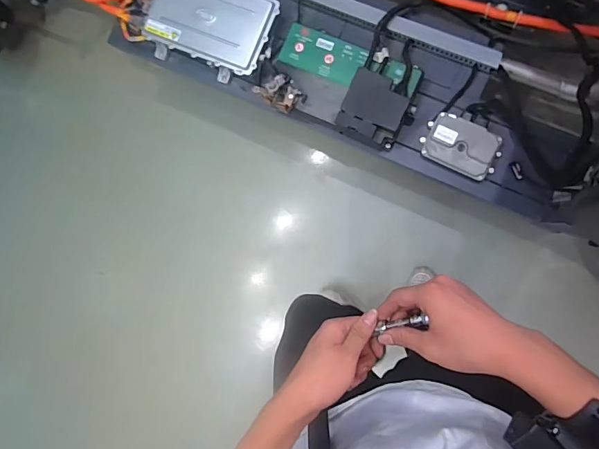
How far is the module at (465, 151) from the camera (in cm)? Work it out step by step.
Endpoints: (428, 123), (499, 155)
Real size ≈ 18.4 cm
Apparent size = √((499 - 428)² + (155 - 123)²) = 78 px
Focal length ≈ 420 px
Depth = focal length · real size / apparent size = 420 · 18.4 / 78 = 99.1 cm
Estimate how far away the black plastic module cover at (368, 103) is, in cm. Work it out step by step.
Endpoints: (387, 77), (358, 139)
Real size ≈ 16.6 cm
Apparent size = √((387 - 358)² + (139 - 77)²) = 68 px
Depth = focal length · real size / apparent size = 420 · 16.6 / 68 = 102.5 cm
